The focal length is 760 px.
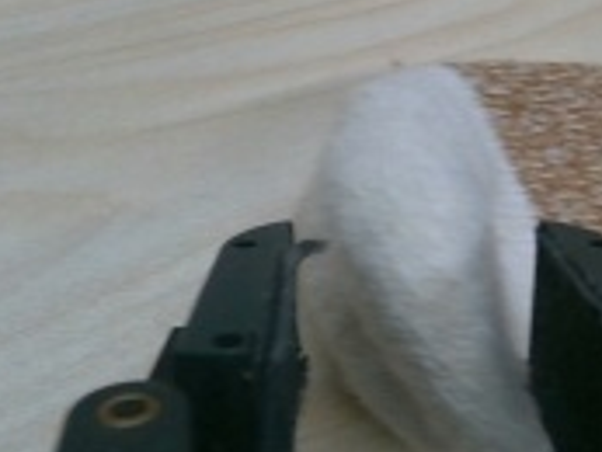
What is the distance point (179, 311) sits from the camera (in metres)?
0.146

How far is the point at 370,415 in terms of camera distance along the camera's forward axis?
146 mm

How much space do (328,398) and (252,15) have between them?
8.8 cm

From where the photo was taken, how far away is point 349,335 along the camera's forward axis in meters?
0.128

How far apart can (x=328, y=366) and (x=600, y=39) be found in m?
0.118

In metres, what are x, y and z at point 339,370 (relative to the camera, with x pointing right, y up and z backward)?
(0.008, -0.027, -0.143)

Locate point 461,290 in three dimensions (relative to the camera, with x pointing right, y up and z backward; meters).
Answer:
(0.024, -0.010, -0.110)

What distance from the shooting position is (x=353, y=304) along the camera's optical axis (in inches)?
4.79

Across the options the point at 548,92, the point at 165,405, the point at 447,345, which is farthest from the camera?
the point at 548,92

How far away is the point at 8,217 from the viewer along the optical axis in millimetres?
147

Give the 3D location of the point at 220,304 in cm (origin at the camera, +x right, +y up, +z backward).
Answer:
(-0.8, -0.8, -8.3)

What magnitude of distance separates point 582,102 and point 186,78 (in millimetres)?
91

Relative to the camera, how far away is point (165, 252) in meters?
0.150

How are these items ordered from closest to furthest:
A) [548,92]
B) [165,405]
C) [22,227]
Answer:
[165,405] < [22,227] < [548,92]

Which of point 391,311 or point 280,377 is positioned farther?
point 391,311

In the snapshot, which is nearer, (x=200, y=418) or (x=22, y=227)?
(x=200, y=418)

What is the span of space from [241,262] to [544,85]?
0.355 feet

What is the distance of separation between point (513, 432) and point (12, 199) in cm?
10.1

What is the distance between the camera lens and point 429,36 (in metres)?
0.183

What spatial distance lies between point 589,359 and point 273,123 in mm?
100

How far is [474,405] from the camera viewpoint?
107 mm

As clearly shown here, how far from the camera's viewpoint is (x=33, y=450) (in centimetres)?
13.2

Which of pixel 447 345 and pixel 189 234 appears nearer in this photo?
pixel 447 345
